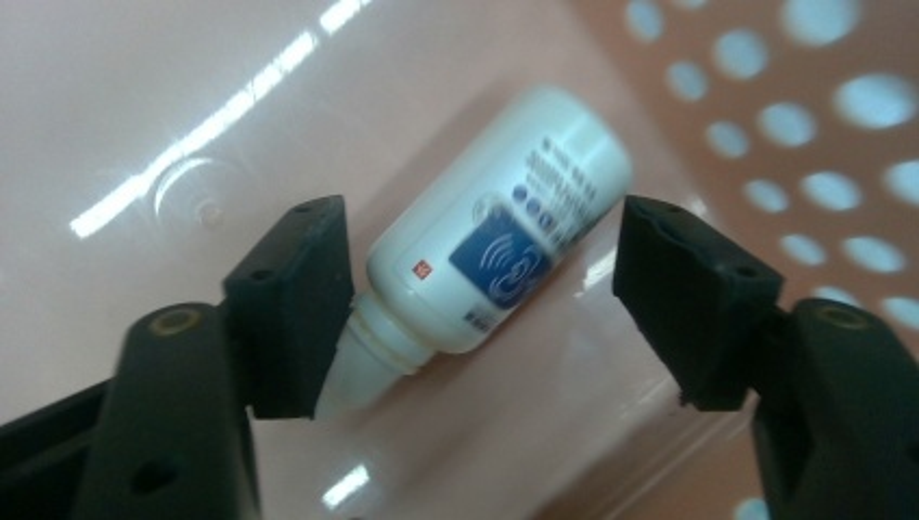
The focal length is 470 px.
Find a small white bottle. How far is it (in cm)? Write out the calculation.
Location: (510, 232)
Edges: (404, 213), (506, 316)
Size in pixels = sqrt((506 - 404)**2 + (316 - 213)**2) = 145 px
Actual size ~ 3.1 cm
Distance from the camera = focal length * actual size / size in pixels = 470 * 3.1 / 145 = 10.0 cm
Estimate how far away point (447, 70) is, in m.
0.110
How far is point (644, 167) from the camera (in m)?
0.117
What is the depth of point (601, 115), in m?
0.114
